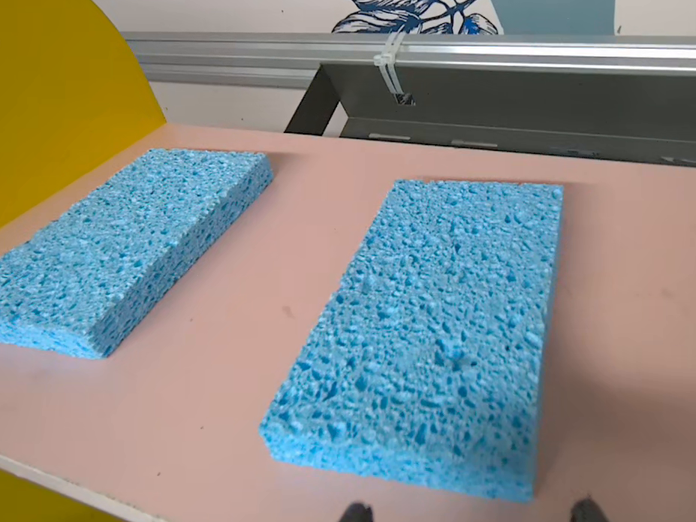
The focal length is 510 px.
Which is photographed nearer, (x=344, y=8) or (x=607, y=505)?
(x=607, y=505)

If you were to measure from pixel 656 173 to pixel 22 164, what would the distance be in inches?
12.89

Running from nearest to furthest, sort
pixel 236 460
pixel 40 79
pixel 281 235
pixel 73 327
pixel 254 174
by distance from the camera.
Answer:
pixel 236 460, pixel 73 327, pixel 281 235, pixel 254 174, pixel 40 79

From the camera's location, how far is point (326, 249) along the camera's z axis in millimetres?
232

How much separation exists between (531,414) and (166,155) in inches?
9.53

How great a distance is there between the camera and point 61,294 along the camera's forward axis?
0.226 m

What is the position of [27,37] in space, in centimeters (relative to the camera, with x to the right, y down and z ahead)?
(-16.0, -11.0, 30.7)

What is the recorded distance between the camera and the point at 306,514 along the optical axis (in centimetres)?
14.6

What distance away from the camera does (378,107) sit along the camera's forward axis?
1.377ft

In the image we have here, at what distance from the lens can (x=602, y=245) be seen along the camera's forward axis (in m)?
0.189

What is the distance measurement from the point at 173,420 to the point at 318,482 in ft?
0.188

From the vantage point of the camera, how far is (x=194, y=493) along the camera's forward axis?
162 millimetres

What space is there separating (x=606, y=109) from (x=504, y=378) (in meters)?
0.253

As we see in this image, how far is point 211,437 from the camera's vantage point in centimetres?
17.5

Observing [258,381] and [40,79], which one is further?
[40,79]

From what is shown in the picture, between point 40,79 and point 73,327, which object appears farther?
point 40,79

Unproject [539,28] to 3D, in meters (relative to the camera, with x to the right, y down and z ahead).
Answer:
(0.147, -0.169, 0.363)

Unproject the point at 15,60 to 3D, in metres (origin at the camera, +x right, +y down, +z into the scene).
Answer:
(-0.163, -0.097, 0.304)

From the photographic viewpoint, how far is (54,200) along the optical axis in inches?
12.83

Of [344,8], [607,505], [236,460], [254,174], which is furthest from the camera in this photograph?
[344,8]

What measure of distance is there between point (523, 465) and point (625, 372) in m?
0.053

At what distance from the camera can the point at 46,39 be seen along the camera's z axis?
31.4cm

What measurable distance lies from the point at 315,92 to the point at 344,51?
1.46 inches
